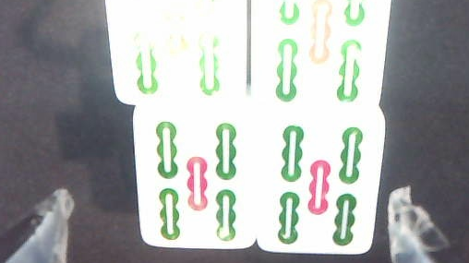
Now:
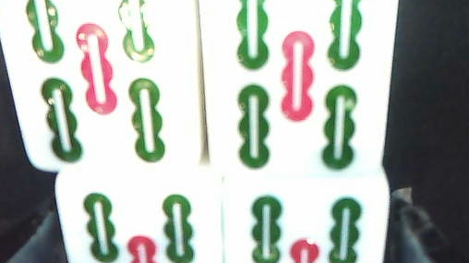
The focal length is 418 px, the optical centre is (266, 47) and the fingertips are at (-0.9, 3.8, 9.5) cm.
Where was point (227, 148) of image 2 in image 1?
[267, 85]
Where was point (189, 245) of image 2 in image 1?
[233, 164]
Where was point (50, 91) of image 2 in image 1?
[141, 40]
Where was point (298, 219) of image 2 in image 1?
[317, 143]
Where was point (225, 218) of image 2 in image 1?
[262, 142]
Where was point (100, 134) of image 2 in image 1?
[174, 73]
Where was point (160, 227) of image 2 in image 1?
[212, 149]
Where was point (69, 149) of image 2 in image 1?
[149, 86]
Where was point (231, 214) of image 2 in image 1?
[266, 138]
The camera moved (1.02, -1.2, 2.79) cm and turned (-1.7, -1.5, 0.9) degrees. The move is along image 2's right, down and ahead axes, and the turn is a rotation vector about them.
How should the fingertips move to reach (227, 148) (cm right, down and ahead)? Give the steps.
In image 1: (267, 85)
Lens distortion: small
Corrected for the turn = (267, 85) rotated by (1.7, 1.5, -0.9) degrees = (278, 72)
Shift in y = 72 - 148 = -76 px
Pixels from centre = 72 - 47 = 25 px
Depth = (focal length * move down - pixels from centre * move ahead) / shift = (418 * (-1.2) - 25 * 2.79) / (-76) = (-501.6 - 69.75) / (-76) = -571.35 / (-76) = 7.5 cm
Right of the camera = (x - centre x) * depth / focal length = (227 - 266) * 7.5 / 418 = -0.7 cm
Down from the camera = (y - centre y) * depth / focal length = (148 - 47) * 7.5 / 418 = 1.8 cm
Offset = (right, down, depth) - fingertips = (-0.7, 1.8, 7.5) - (-0.9, 3.8, 9.5) = (0.2, -2.0, -2.0) cm
Would the fingertips close on that exact spot? no
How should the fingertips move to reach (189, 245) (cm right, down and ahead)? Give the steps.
In image 1: (233, 164)
Lens distortion: small
Corrected for the turn = (233, 164) rotated by (1.7, 1.5, -0.9) degrees = (246, 151)
Shift in y = 151 - 245 = -94 px
Pixels from centre = 151 - 47 = 104 px
Depth = (focal length * move down - pixels from centre * move ahead) / shift = (418 * (-1.2) - 104 * 2.79) / (-94) = (-501.6 - 290.16) / (-94) = -791.76 / (-94) = 8.4 cm
Right of the camera = (x - centre x) * depth / focal length = (189 - 266) * 8.4 / 418 = -1.5 cm
Down from the camera = (y - centre y) * depth / focal length = (245 - 47) * 8.4 / 418 = 4.0 cm
Offset = (right, down, depth) - fingertips = (-1.5, 4.0, 8.4) - (-0.9, 3.8, 9.5) = (-0.6, 0.2, -1.1) cm
Would the fingertips close on that exact spot? yes
